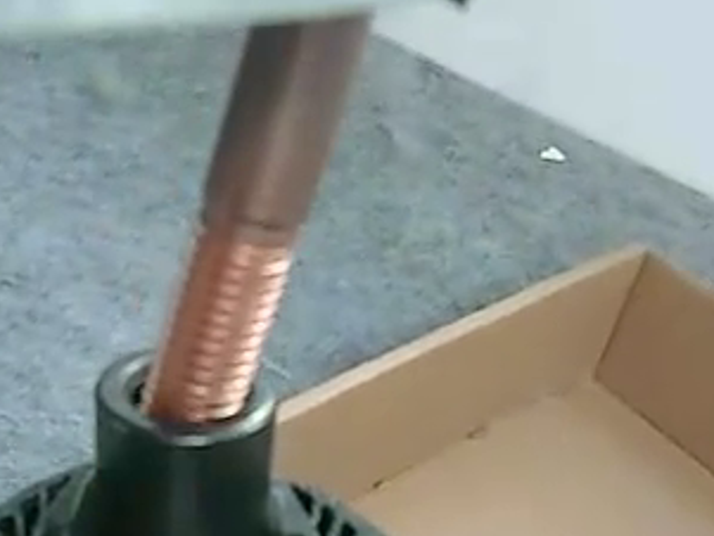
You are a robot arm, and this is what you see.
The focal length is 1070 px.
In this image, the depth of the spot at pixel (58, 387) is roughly 29.4cm.
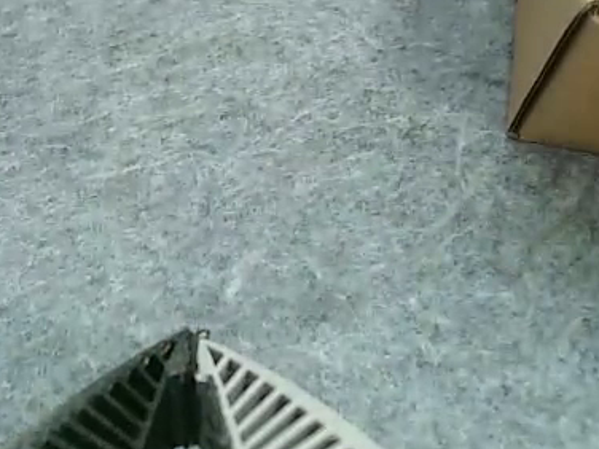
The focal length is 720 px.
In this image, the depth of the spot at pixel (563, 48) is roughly 17.2cm.
